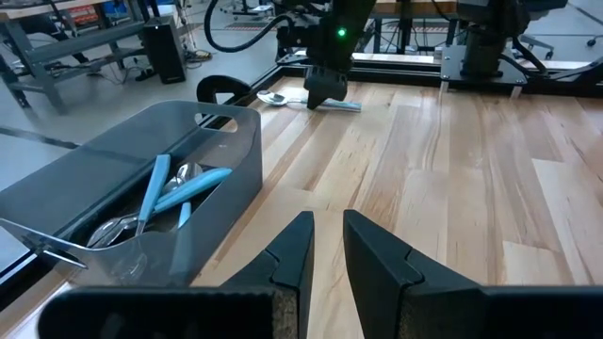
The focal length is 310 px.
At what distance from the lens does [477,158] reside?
358 mm

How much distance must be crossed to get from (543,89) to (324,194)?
0.417m

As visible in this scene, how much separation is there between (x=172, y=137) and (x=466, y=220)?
33.3cm

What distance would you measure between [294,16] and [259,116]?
6.75 inches

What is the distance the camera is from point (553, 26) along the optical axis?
3.279 meters

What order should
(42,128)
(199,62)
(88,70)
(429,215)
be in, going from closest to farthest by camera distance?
(429,215)
(42,128)
(88,70)
(199,62)

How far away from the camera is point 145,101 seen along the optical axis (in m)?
2.906

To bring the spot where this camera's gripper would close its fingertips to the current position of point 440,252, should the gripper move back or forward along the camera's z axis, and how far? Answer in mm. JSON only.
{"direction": "forward", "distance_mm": 146}

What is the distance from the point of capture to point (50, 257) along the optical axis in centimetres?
22.1

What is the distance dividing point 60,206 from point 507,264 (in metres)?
0.384

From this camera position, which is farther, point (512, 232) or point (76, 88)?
point (76, 88)

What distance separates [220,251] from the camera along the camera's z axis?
0.272 metres

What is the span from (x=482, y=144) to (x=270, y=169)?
26.7cm

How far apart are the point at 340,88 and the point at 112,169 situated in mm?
274

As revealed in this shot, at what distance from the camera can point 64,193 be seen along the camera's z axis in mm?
272

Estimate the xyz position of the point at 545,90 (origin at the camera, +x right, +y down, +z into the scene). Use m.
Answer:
(0.383, -0.129, 0.477)

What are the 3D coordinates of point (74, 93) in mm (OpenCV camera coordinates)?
(-2406, -827, 3177)

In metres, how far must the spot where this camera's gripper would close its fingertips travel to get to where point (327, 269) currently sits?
0.152

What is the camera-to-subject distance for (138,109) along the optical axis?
9.026 ft

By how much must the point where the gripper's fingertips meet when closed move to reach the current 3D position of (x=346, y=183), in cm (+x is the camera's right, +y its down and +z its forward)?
(3.7, -0.7, 23.0)

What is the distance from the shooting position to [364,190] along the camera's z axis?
32.7cm

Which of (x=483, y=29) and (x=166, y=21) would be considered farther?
(x=166, y=21)

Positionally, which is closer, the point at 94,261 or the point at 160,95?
the point at 94,261

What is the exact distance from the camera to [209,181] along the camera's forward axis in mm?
326

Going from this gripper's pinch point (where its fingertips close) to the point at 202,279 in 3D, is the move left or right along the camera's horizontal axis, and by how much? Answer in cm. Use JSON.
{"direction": "left", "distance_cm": 9.3}

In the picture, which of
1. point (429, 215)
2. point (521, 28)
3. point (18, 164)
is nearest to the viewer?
point (429, 215)

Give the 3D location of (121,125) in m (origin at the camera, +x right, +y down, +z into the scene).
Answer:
(-0.188, -0.048, 0.313)
